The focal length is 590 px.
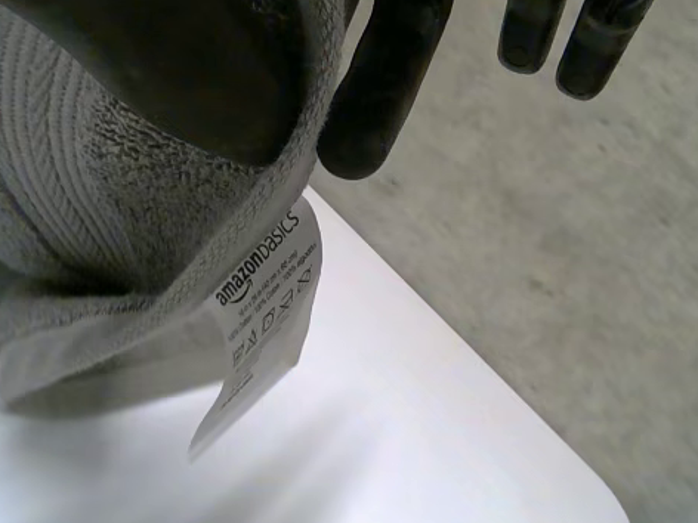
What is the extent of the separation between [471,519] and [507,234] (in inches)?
13.04

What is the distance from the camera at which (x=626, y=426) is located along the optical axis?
2.104ft

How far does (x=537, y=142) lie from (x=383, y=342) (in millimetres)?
284

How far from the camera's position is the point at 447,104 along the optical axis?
2.183ft

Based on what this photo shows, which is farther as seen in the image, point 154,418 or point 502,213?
point 502,213

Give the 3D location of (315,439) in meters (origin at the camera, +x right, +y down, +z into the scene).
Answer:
(-0.021, 0.113, 0.377)

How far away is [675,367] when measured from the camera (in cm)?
61.3

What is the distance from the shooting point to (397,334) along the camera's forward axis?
579 mm

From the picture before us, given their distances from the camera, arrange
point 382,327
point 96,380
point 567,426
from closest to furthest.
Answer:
point 96,380, point 382,327, point 567,426

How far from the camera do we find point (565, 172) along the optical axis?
24.69 inches

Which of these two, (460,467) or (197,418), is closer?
(197,418)

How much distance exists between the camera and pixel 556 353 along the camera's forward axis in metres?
0.659

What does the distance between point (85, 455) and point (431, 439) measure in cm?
28.4

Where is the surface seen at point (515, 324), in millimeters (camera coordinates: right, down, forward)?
(191, 71, 672)

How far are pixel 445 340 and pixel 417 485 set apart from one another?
0.257 meters

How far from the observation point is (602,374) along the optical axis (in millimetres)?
643

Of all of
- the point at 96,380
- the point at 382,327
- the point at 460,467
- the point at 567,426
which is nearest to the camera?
the point at 96,380

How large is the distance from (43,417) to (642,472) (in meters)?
0.613

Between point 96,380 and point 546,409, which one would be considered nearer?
point 96,380

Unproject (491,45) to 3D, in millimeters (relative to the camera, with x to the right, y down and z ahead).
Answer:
(160, -242, 637)

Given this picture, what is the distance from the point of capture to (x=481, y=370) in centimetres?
66.4

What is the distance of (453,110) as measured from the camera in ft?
2.176

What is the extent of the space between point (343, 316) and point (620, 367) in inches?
12.68
